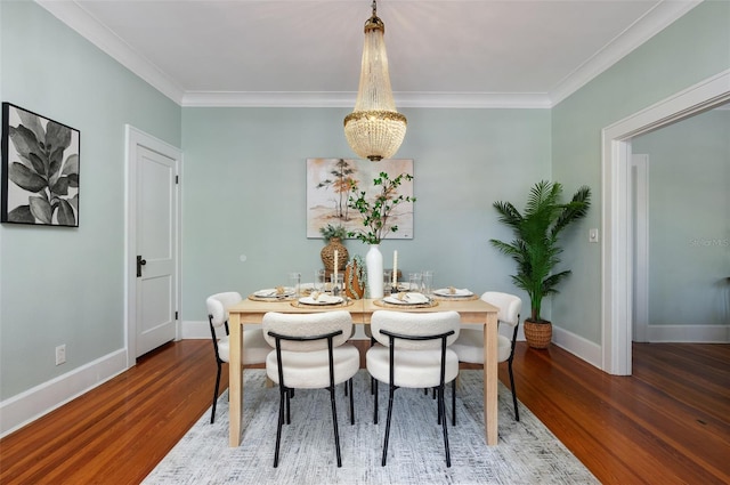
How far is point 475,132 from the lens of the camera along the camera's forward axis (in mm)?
3883

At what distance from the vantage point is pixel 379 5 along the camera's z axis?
2.34 meters

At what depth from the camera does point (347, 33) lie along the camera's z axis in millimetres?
2660

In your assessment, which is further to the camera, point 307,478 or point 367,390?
point 367,390

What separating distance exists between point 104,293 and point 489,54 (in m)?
3.99

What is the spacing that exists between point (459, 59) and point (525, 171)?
1.60 m

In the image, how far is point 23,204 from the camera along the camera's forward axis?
80.9 inches

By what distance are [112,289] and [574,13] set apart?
171 inches

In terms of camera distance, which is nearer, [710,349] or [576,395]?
[576,395]

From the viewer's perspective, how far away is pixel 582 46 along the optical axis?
285cm

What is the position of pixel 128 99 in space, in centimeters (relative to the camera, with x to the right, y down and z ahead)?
(-220, -132, 301)

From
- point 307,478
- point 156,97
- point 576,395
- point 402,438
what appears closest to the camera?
point 307,478

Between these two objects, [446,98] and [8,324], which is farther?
[446,98]

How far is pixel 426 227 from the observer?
12.7ft

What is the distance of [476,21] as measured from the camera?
251cm

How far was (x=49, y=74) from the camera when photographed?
2.24 meters

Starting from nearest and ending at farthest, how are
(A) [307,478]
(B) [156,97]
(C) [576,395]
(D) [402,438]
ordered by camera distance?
(A) [307,478] < (D) [402,438] < (C) [576,395] < (B) [156,97]

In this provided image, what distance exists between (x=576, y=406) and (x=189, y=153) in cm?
449

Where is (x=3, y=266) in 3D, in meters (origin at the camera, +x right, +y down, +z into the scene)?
(-2.18, 0.14, 1.95)

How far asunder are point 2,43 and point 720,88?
4.39 metres

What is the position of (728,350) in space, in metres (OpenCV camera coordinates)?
(3.84, 1.14, 3.42)

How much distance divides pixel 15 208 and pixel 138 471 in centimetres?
174

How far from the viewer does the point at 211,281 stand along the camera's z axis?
386 centimetres
